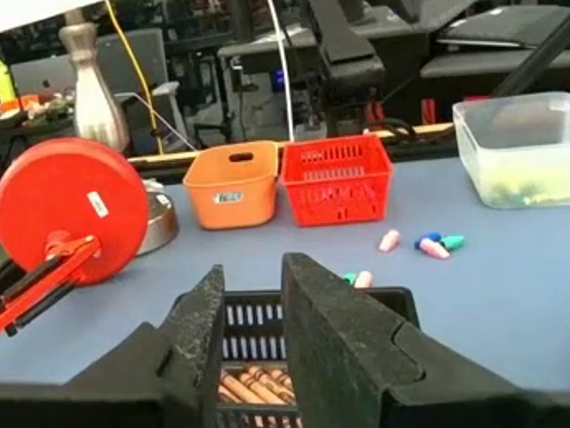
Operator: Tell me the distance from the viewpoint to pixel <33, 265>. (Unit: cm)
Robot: 48.5 centimeters
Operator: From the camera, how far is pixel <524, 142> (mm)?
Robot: 722 millimeters
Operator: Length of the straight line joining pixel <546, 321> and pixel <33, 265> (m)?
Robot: 0.426 meters
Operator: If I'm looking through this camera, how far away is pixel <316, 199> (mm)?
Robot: 571 millimeters
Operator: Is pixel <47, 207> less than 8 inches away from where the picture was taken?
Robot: no
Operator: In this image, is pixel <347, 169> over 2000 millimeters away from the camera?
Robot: no
